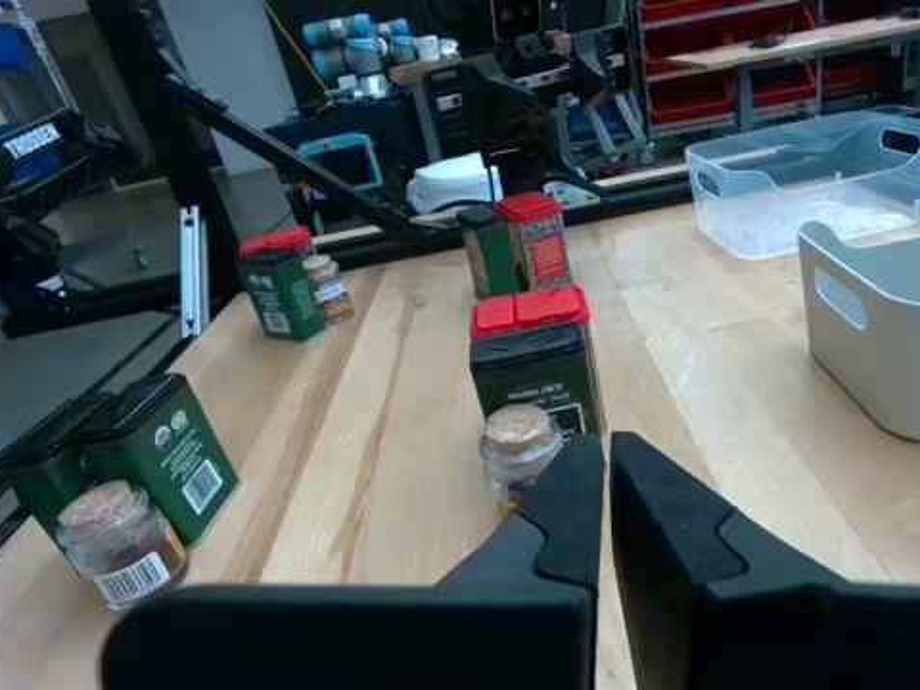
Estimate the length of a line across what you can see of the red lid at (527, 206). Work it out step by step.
Physical span ≈ 5.2 cm
Opposite edges: (498, 211), (558, 201)
Span in the image = sqrt((558 - 498)^2 + (211 - 201)^2) = 61 px
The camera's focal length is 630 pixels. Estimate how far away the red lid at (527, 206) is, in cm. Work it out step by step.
Distance from the camera = focal length * physical span / span in the image = 630 * 5.2 / 61 = 53.7 cm
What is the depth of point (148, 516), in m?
0.306
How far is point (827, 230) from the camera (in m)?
0.384
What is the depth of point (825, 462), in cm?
31.2
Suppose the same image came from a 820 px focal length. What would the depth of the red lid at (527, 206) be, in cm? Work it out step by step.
Distance from the camera = focal length * physical span / span in the image = 820 * 5.2 / 61 = 69.9 cm
